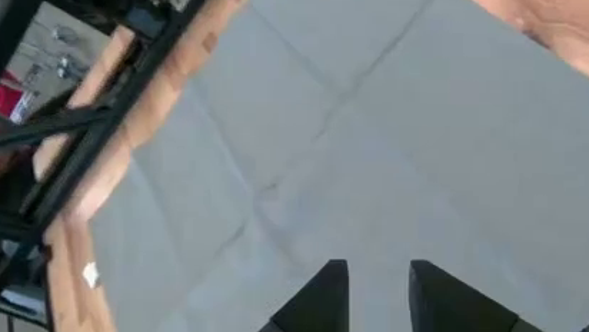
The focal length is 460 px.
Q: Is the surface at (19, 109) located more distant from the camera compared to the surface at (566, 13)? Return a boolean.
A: true
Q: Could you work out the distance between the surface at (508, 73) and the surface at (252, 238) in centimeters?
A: 24.2 centimeters
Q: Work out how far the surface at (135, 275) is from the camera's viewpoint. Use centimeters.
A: 51.4 centimeters
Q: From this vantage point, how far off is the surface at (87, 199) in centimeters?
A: 65.3 centimeters
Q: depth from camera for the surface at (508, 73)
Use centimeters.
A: 29.4 centimeters
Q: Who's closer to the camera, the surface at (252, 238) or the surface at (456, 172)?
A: the surface at (456, 172)
